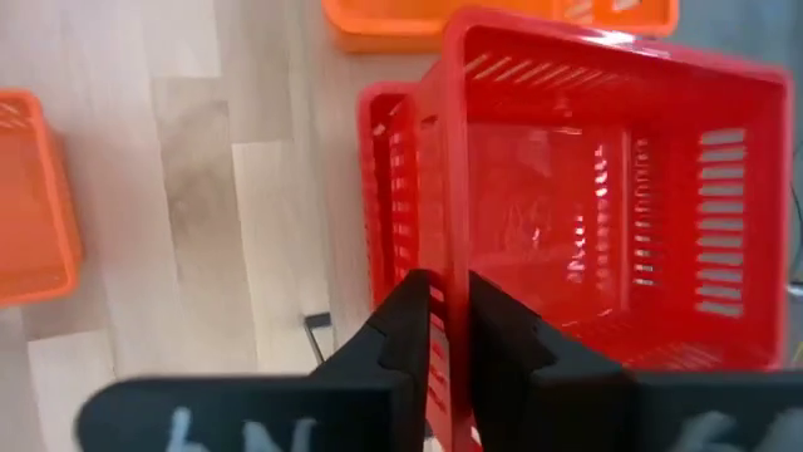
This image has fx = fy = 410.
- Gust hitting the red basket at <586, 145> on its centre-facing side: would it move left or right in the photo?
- right
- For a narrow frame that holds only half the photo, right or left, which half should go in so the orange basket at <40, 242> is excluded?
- right
